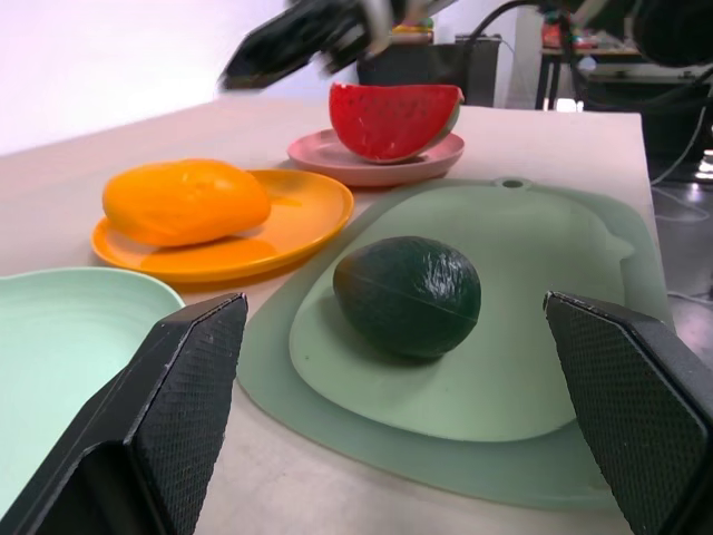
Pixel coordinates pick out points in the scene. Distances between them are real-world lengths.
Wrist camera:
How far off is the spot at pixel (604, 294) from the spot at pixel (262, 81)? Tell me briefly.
Approximately 251 mm.
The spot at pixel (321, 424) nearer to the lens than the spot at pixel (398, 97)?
Yep
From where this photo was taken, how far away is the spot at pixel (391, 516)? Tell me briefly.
Maybe 150 mm.
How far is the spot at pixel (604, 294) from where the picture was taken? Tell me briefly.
It's 253 mm away.
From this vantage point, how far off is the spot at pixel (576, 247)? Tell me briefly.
Depth: 304 mm.
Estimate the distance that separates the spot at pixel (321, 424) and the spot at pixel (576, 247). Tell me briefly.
Roughly 221 mm in a straight line.
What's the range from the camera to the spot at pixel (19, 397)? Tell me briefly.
203 mm.
